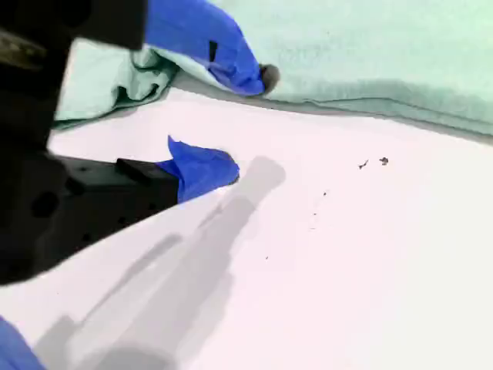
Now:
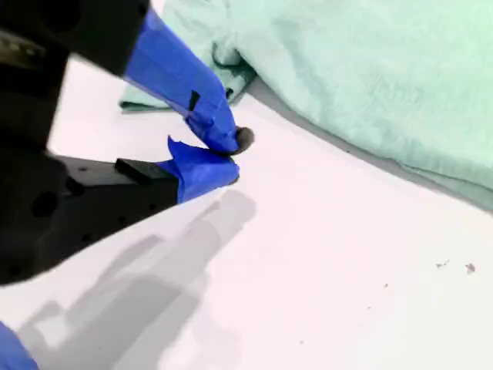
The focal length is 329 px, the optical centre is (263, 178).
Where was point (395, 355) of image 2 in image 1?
[345, 238]
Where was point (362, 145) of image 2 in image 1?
[279, 97]
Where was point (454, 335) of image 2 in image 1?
[384, 209]
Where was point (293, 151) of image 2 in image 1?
[225, 119]
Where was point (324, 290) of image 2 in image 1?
[279, 213]
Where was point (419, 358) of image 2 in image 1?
[363, 234]
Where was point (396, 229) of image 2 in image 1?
[323, 151]
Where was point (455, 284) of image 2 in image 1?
[376, 175]
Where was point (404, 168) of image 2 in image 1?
[317, 105]
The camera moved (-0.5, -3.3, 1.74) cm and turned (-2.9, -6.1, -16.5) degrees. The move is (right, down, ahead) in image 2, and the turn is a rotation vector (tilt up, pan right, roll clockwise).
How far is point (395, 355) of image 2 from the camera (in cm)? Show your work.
Match in image 1: (345, 238)
Lens distortion: too large to triangulate
Depth by eye ≈ 10.8 cm
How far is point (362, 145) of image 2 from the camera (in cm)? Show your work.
Match in image 1: (279, 97)
Lens distortion: too large to triangulate
Depth by eye ≈ 16.1 cm
